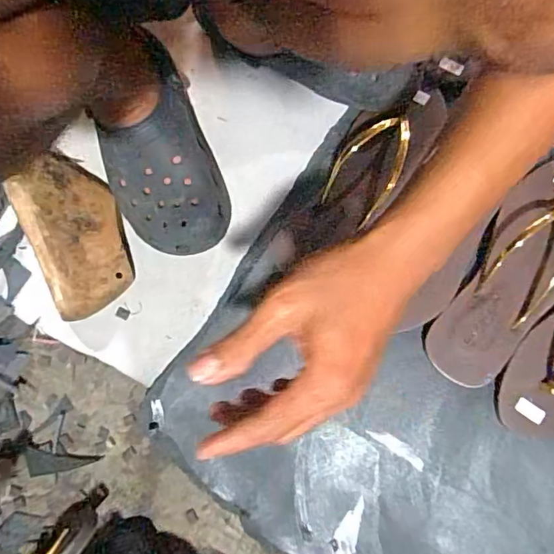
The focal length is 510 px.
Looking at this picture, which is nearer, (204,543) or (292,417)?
(292,417)

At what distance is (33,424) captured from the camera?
0.51 meters

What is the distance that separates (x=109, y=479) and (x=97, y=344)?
0.13 m

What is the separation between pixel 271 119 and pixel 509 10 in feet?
1.28

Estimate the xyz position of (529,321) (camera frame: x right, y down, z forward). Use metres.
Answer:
(0.227, 0.038, 0.453)

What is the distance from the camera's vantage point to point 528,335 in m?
0.45

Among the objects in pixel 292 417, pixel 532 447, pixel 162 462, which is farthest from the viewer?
pixel 162 462

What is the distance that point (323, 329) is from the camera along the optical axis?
270 mm

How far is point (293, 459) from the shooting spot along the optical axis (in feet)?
1.58

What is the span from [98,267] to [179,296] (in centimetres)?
8.4

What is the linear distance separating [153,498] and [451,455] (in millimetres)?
277

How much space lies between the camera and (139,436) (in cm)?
50.7

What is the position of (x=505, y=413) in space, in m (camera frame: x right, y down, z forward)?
(0.204, 0.119, 0.454)

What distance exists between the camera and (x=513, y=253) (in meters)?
0.45

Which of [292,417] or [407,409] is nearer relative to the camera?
[292,417]

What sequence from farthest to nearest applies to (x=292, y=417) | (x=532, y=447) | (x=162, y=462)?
1. (x=162, y=462)
2. (x=532, y=447)
3. (x=292, y=417)

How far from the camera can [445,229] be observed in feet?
0.92

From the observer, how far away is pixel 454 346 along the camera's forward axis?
467 mm

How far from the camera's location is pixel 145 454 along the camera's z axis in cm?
50.3

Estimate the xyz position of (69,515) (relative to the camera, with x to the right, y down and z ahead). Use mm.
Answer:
(-193, 220, 495)

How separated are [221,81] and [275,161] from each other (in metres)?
0.11

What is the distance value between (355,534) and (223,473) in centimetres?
13.0
